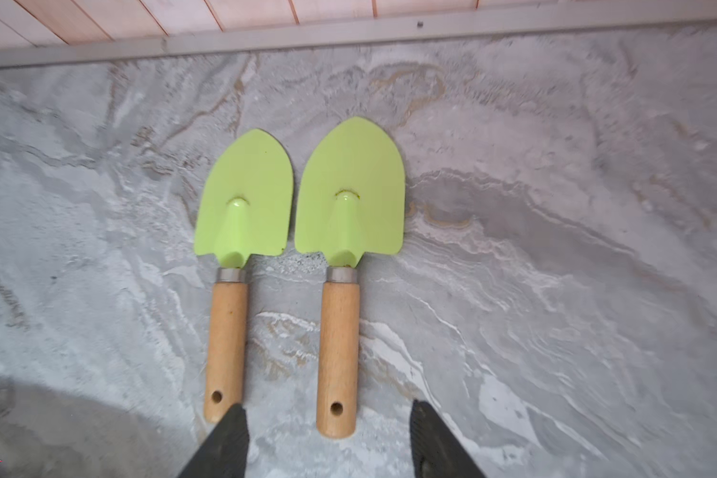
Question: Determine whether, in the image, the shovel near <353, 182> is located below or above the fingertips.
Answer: above

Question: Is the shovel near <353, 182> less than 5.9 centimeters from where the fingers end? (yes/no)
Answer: no

